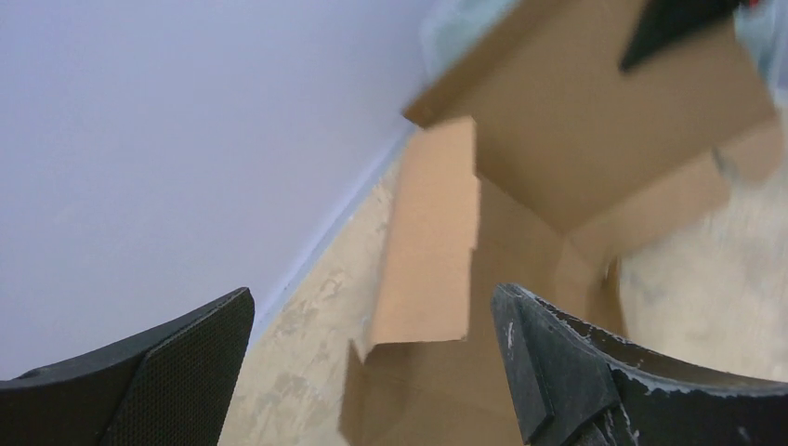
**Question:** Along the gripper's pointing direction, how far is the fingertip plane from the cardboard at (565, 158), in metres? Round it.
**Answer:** around 0.25 m

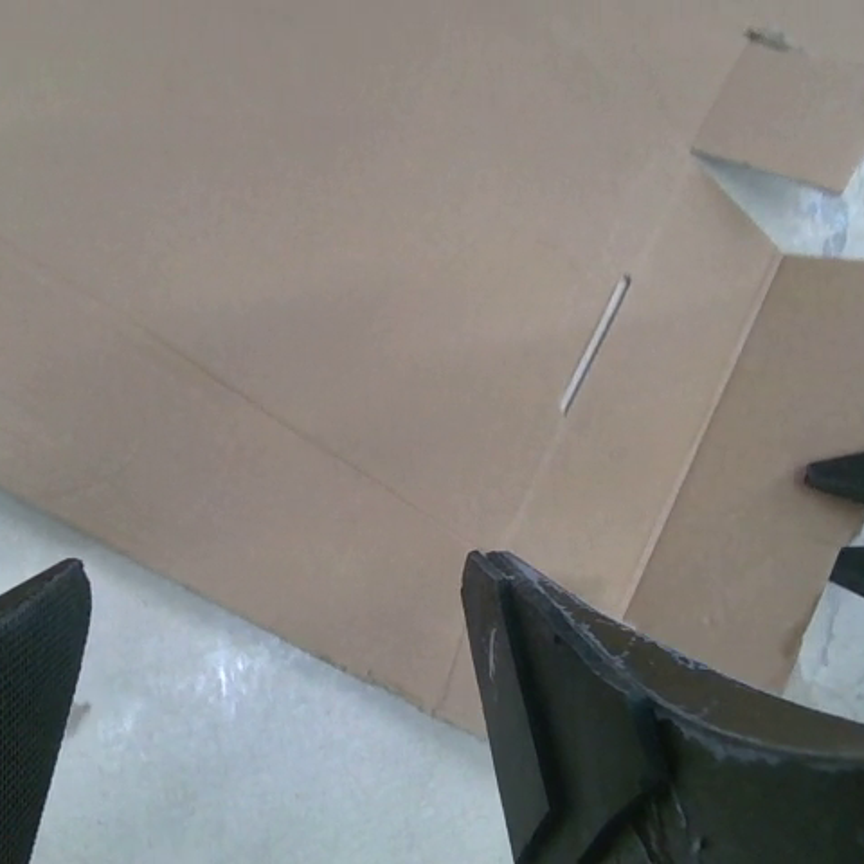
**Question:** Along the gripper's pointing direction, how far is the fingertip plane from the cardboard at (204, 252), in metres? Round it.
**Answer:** around 0.12 m

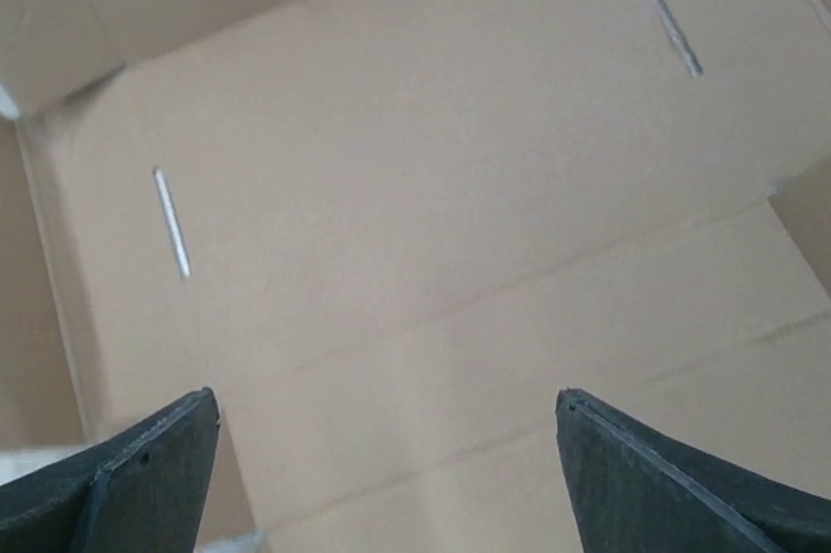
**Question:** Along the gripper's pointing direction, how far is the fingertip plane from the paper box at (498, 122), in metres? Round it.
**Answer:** around 0.18 m

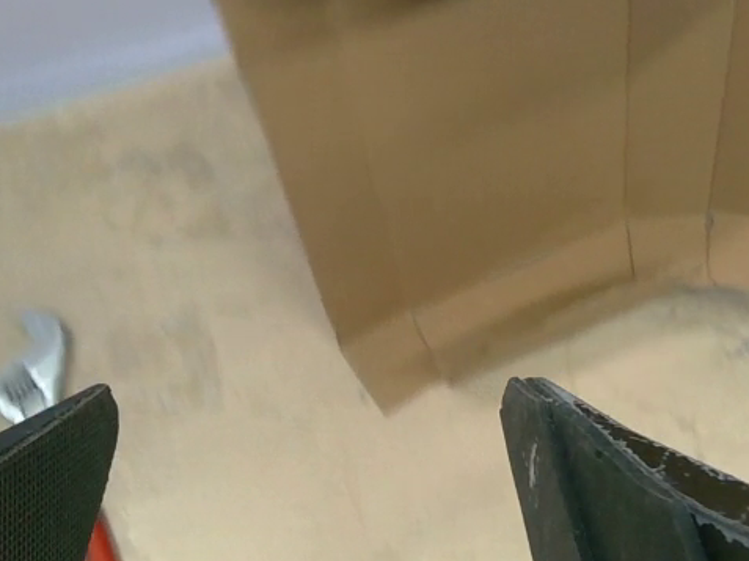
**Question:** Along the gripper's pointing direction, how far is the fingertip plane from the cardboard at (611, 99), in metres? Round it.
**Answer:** around 0.29 m

